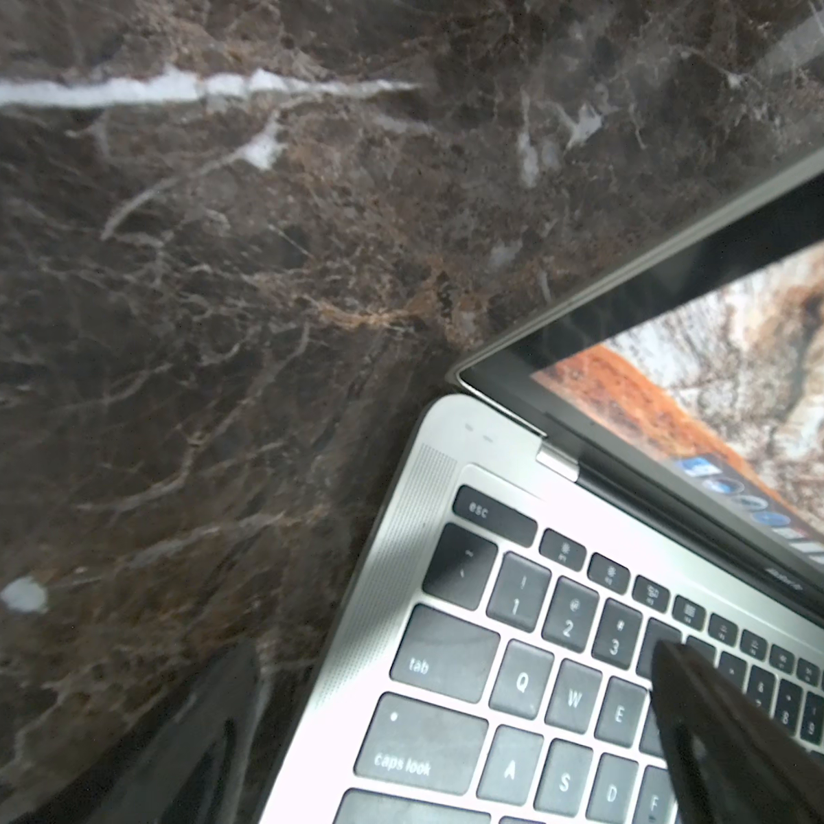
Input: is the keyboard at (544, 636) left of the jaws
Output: no
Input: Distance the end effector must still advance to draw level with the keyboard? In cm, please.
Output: 2 cm
